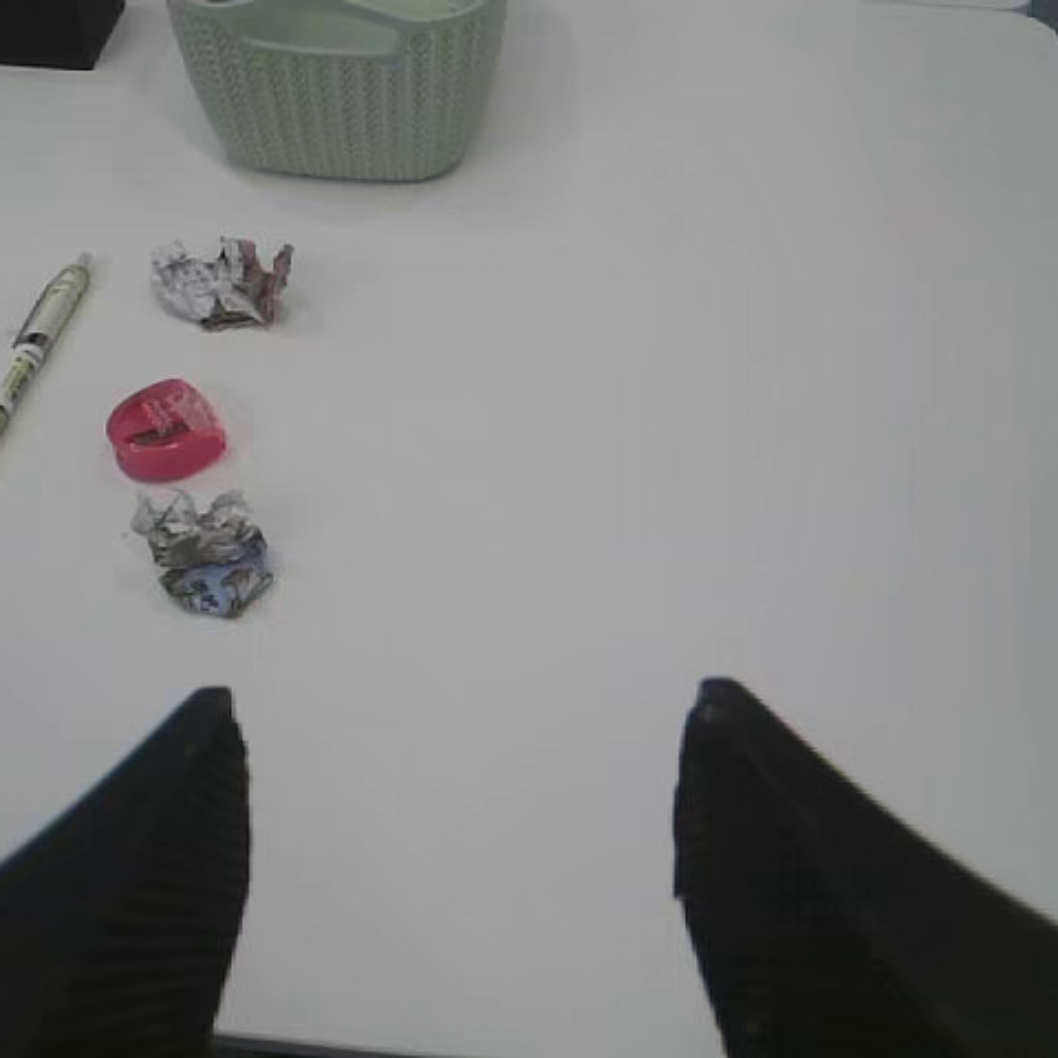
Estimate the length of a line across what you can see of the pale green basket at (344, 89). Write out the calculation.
True size ≈ 13.5 cm
Edges: (195, 90), (488, 90)
Size in pixels = 488 − 195 = 293 px
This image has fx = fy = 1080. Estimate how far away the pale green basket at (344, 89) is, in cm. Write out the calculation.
Distance = focal length × true size / size in pixels = 1080 × 13.5 / 293 = 49.8 cm
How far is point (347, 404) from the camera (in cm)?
44.3
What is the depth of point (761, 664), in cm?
37.5
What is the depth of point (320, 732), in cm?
35.6
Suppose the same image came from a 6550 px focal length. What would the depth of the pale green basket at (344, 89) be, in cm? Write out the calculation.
Distance = focal length × true size / size in pixels = 6550 × 13.5 / 293 = 301.8 cm
